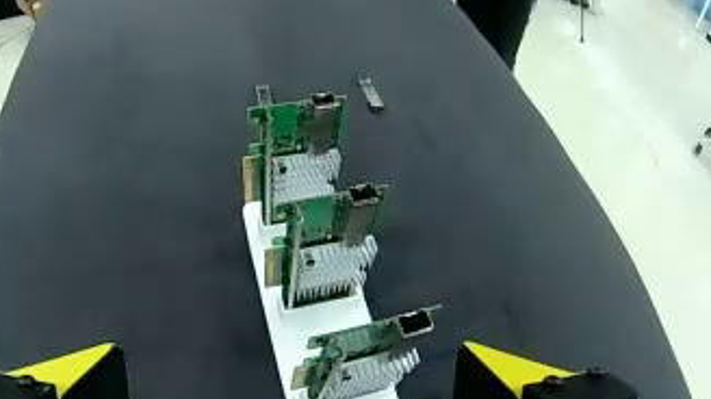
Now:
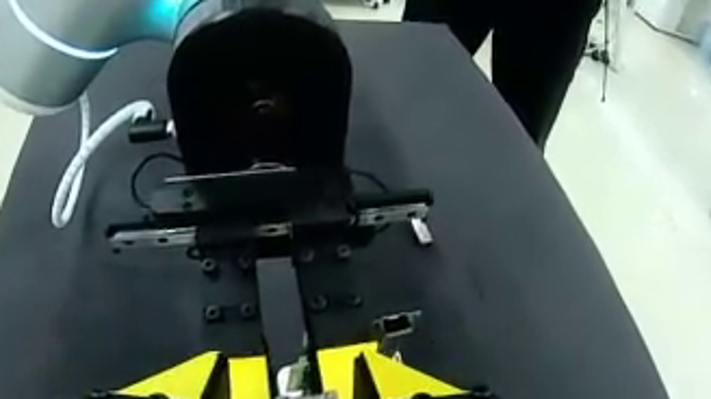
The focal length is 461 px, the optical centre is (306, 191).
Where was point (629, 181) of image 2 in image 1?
[609, 116]
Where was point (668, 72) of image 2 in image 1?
[651, 19]
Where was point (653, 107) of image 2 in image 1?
[634, 50]
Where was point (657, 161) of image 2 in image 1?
[638, 99]
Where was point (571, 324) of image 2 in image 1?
[520, 178]
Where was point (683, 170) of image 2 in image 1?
[665, 109]
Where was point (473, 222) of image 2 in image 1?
[423, 94]
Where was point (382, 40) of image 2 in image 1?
out of view
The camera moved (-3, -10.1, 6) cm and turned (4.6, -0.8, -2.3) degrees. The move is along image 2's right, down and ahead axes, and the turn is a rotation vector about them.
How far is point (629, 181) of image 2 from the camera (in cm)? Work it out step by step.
Match in image 1: (609, 116)
Lens distortion: too large to triangulate
Depth ≈ 175.0 cm
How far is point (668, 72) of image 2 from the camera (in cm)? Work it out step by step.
Match in image 1: (651, 19)
Lens distortion: too large to triangulate
Depth ≈ 270.1 cm
